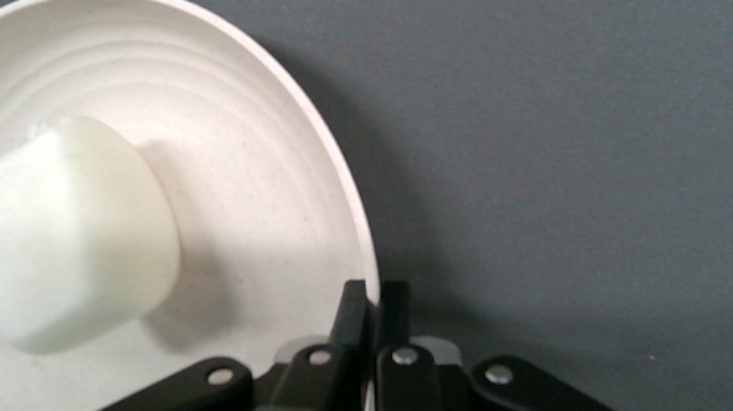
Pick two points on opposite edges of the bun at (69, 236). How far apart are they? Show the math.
Actual size ≈ 5.8 cm
Opposite edges: (26, 141), (111, 329)
Size in pixels = √((111 − 26)² + (329 − 141)²) = 206 px
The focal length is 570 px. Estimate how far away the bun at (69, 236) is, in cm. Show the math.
Depth = focal length × actual size / size in pixels = 570 × 5.8 / 206 = 16.0 cm
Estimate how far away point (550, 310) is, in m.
0.167
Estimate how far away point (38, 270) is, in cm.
14.8
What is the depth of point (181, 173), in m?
0.187
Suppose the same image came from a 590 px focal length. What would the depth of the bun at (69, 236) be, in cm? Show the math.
Depth = focal length × actual size / size in pixels = 590 × 5.8 / 206 = 16.6 cm
